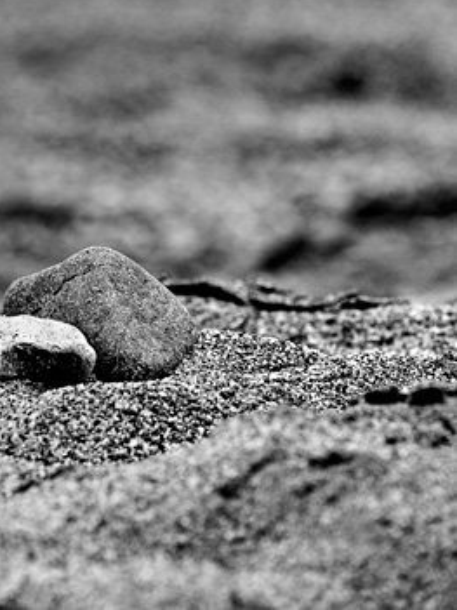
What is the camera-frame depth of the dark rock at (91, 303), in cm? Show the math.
Edges: (29, 274), (173, 371)
Actual span across the line of sight ≈ 5.8 cm
Span in the image = sqrt((173 - 29)^2 + (371 - 274)^2) = 174 px
Focal length ≈ 10540 px
Distance = focal length * actual span / span in the image = 10540 * 5.8 / 174 = 351.3 cm
